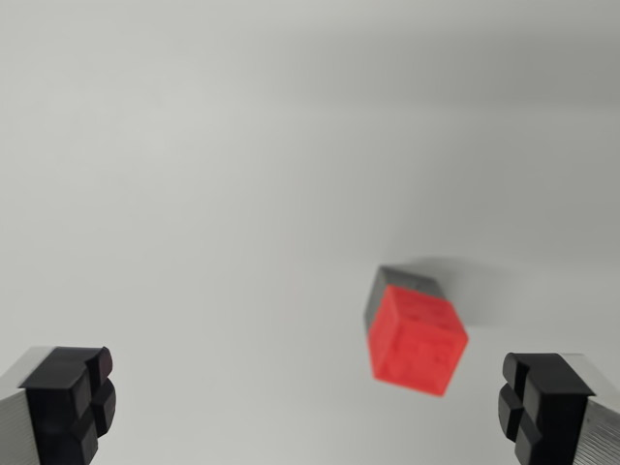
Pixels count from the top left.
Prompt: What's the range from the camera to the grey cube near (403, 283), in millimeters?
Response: 427 mm.

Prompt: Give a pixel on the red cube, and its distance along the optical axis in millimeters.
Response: (416, 339), 352 mm

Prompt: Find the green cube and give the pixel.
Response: Not in this picture.

